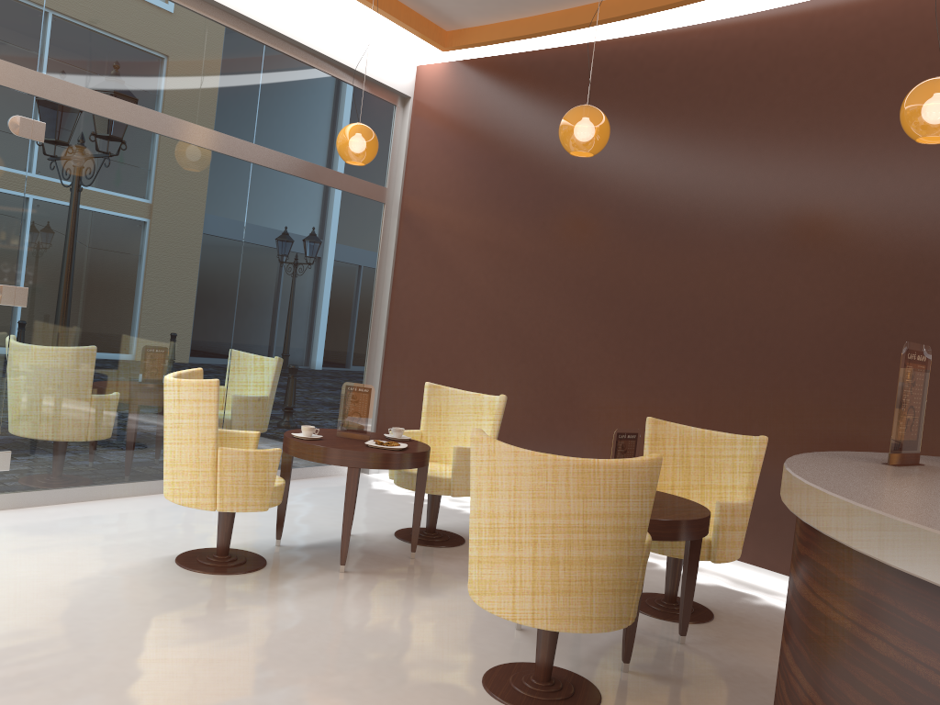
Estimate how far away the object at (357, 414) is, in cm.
490.1
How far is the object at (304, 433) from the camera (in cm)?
470.5
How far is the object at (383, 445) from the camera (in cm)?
471.9
